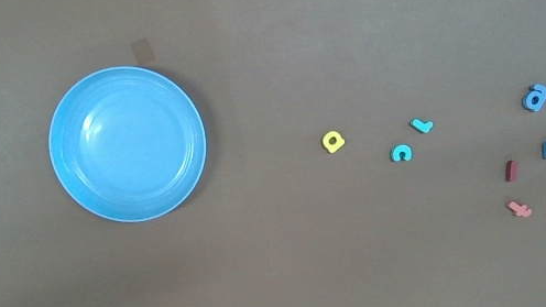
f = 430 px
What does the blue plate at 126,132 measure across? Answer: 19.5cm.
